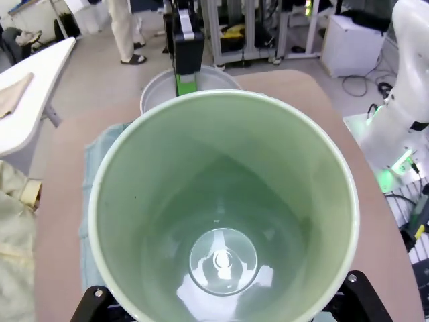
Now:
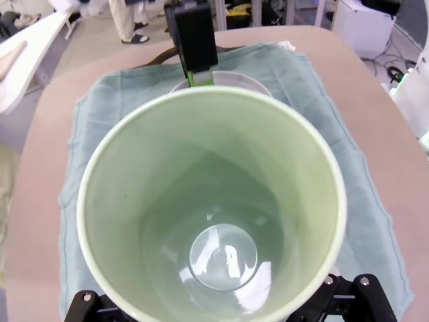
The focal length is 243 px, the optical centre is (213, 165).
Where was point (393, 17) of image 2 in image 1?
[383, 34]
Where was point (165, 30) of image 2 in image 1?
[163, 51]
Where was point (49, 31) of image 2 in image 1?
[54, 65]
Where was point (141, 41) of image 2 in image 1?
[138, 61]
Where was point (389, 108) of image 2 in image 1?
[351, 151]
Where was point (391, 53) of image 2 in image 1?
[382, 68]
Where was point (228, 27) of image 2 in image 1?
[222, 50]
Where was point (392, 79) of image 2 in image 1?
[382, 95]
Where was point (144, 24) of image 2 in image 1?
[142, 44]
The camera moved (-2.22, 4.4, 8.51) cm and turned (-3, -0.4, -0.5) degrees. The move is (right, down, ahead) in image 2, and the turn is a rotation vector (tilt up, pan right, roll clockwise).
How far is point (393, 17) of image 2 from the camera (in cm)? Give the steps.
Match in image 1: (383, 34)
Lens distortion: too large to triangulate
Depth by eye: about 130.9 cm
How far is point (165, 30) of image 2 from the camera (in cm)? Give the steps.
Match in image 1: (163, 51)
Lens distortion: too large to triangulate
Depth by eye: about 205.1 cm
